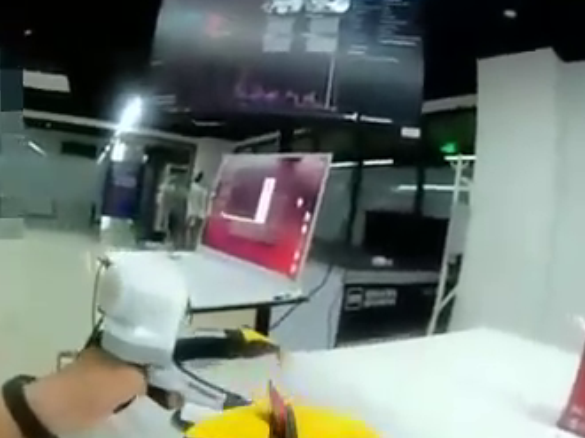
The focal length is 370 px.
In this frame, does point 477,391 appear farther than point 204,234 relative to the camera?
No

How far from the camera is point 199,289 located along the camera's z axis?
553 millimetres

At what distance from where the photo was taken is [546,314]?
86.23 inches

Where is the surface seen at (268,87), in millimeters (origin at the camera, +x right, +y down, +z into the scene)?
(-44, -249, 680)

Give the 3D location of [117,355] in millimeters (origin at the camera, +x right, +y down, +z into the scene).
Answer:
(-142, 111, 269)

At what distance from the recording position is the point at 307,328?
2370mm

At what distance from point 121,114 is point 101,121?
10.77 inches

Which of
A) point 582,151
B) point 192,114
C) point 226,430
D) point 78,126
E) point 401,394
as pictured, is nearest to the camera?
point 226,430

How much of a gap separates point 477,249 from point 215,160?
358.1 centimetres

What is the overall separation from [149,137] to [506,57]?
4.123 metres

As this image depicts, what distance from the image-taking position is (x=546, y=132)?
2.158 meters

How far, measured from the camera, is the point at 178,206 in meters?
4.817

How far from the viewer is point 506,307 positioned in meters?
2.307

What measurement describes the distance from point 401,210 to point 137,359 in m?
3.951

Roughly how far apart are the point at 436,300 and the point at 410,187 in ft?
5.737

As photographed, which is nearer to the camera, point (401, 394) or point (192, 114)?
point (401, 394)

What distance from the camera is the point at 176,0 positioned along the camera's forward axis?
2.482 feet

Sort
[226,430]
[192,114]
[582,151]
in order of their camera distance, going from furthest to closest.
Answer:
1. [582,151]
2. [192,114]
3. [226,430]

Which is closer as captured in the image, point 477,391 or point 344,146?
point 477,391

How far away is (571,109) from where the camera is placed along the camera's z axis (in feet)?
7.000

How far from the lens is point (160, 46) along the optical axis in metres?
0.768

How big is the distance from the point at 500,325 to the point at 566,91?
72.02 inches

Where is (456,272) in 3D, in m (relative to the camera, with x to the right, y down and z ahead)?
(1.223, 0.391, 2.594)
